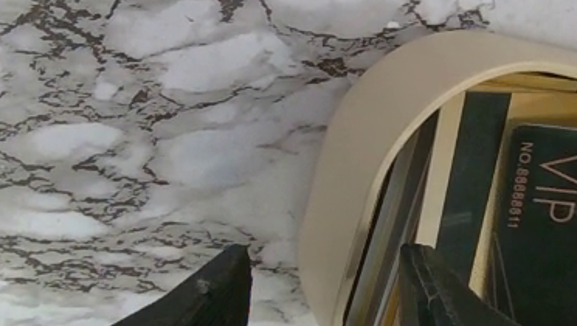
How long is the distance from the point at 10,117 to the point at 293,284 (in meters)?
0.091

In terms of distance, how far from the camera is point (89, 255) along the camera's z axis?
0.600ft

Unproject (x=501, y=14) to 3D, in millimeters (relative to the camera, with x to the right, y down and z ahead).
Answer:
(61, -42, 186)

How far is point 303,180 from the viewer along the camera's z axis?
190 millimetres

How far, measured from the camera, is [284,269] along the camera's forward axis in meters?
0.201

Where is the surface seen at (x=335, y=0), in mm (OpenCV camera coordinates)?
(12, -41, 172)

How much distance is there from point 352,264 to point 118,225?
0.068 meters

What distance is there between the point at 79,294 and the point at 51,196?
0.030 meters

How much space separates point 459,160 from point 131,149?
8.2 centimetres

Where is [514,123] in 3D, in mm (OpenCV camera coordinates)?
(54, -9, 157)

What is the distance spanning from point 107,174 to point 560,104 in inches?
4.51

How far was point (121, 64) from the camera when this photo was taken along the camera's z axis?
166 millimetres

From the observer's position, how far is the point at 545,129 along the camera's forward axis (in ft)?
0.502

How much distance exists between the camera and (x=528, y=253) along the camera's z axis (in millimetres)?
164

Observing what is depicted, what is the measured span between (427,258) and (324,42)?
0.070m

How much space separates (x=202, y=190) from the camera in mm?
184

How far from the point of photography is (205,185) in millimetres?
183

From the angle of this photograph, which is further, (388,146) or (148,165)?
(148,165)

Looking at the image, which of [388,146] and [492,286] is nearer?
[388,146]

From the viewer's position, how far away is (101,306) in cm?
19.0

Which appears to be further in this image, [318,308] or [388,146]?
[318,308]
